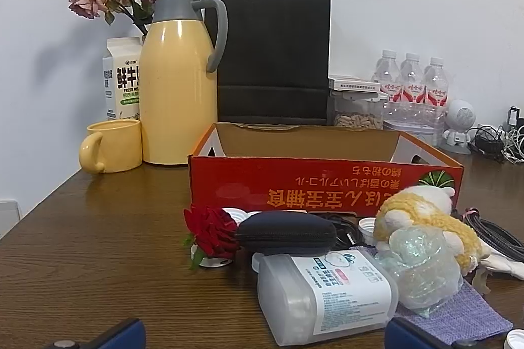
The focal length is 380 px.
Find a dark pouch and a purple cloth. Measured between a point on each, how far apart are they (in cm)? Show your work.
Dark pouch: at (280, 231), depth: about 25.8 cm
Purple cloth: at (465, 318), depth: about 25.6 cm
Offset across the image: about 15.9 cm
Depth offset = 25.8 - 25.6 = 0.2 cm
Distance = sqrt(offset across the image^2 + depth offset^2) = sqrt(15.9^2 + 0.2^2) = 15.9 cm
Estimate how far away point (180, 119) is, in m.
0.590
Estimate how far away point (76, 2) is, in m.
0.506
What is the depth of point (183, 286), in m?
0.303
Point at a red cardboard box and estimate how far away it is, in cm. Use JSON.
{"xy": [247, 167], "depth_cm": 40.5}
